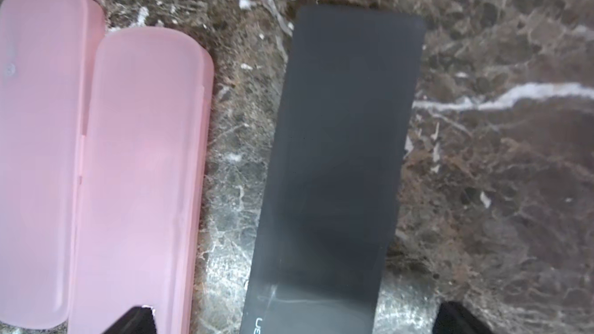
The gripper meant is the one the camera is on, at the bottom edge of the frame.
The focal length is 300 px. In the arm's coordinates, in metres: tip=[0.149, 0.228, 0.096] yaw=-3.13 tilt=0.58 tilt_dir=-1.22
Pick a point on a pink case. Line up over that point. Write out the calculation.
Pink case: pixel (49, 19)
Spot straight below the gripper: (316, 267)
Offset right in the image ≈ -0.180 m
Offset up in the image ≈ 0.142 m
Image right, in the arm's axes = (cos(yaw), sin(yaw)) = (cos(-3.13), sin(-3.13)) = (-1.000, -0.012)
Image up, in the arm's axes = (-sin(yaw), cos(yaw)) = (0.012, -1.000)
Move = offset right · image right + offset up · image up = -0.180 · (-1.000, -0.012) + 0.142 · (0.012, -1.000) = (0.182, -0.140) m
Goal = tip + move = (0.149, 0.228) + (0.182, -0.140) = (0.331, 0.088) m
Distance to move = √(0.182² + (-0.140)²) = 0.230 m
Lined up before moving (within 0.02 m)? 0.230 ≥ 0.02, so no
